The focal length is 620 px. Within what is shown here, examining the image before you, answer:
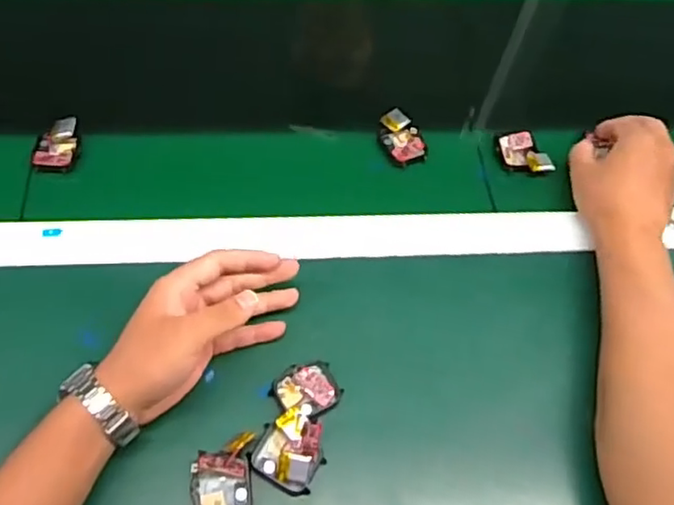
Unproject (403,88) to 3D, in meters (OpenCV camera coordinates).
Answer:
(0.123, -0.308, 1.170)

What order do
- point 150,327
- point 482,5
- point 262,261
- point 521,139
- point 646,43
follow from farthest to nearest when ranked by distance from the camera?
point 482,5, point 646,43, point 521,139, point 262,261, point 150,327

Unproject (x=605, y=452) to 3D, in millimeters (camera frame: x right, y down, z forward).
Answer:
(180, 134, 426)

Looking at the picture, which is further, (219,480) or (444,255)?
(444,255)

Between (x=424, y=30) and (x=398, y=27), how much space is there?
0.050 m

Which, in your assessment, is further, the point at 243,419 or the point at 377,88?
the point at 377,88

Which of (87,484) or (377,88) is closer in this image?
(87,484)

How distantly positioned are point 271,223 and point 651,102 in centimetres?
57.4

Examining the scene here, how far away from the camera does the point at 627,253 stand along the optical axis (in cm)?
48.1

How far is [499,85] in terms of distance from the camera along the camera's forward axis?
3.219 ft

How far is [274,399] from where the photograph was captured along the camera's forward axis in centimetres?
44.7

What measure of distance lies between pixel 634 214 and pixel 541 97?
0.451 metres

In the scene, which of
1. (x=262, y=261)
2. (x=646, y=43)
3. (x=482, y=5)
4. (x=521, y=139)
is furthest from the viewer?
(x=482, y=5)

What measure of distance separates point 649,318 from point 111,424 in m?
0.369

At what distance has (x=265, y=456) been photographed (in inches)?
16.68

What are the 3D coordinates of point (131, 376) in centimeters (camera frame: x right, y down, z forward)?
(-12.8, 7.7, 38.4)

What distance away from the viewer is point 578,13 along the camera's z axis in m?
0.825

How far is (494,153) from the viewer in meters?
0.588

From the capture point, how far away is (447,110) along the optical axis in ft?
3.784

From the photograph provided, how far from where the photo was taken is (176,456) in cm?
41.2

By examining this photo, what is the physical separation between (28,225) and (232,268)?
19.1 cm

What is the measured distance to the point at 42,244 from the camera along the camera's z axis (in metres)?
0.487

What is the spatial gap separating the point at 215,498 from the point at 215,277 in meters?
0.146
